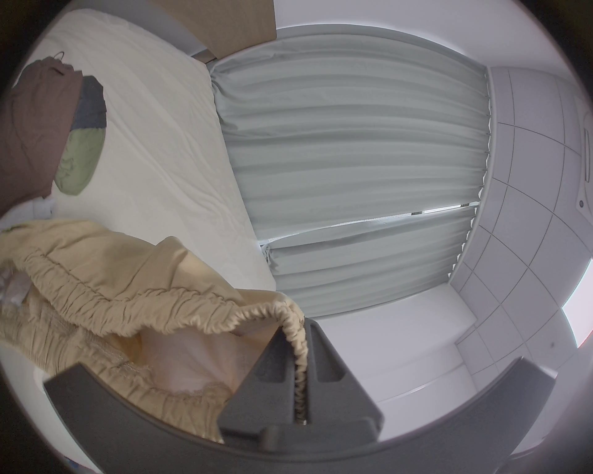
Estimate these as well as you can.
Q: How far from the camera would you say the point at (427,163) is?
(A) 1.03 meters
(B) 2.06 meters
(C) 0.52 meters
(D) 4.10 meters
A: (A)
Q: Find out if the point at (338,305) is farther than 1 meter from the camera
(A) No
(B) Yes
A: (B)
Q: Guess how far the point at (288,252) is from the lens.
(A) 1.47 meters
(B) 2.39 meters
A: (A)
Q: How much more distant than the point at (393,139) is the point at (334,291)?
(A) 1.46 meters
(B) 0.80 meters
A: (B)
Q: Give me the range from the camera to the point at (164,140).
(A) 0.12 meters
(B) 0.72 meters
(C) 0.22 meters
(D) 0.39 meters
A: (D)
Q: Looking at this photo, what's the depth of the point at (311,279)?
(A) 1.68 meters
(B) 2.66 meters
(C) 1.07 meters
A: (A)
